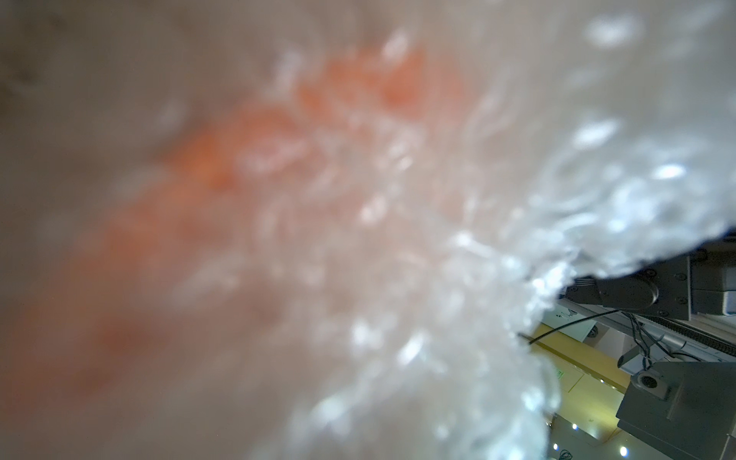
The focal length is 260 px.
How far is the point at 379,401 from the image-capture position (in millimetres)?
49

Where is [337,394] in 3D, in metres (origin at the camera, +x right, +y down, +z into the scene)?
(-0.005, 0.027, 0.044)

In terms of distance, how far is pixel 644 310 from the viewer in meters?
0.250

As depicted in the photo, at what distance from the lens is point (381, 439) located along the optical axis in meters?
0.049

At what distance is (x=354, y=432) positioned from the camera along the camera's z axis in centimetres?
4.6

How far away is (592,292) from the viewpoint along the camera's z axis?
10.64 inches

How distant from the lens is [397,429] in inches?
2.55

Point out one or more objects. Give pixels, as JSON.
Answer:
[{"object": "orange plate", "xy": [247, 131]}]

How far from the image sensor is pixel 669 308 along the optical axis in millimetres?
240

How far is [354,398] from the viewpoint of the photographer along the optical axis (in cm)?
4.6
